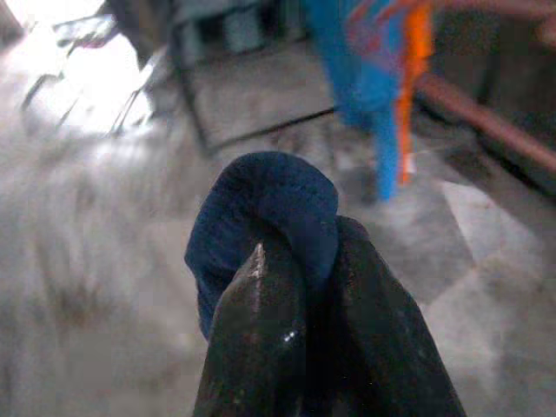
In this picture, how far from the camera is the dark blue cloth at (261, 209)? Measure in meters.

Around 0.075 meters

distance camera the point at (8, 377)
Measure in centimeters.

Around 80.9 centimeters

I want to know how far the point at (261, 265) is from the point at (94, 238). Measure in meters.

Around 1.133 meters

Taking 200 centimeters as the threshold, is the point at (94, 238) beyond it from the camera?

No

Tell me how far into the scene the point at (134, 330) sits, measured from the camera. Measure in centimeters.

Around 84.1 centimeters

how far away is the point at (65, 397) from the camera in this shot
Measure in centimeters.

Around 77.9 centimeters

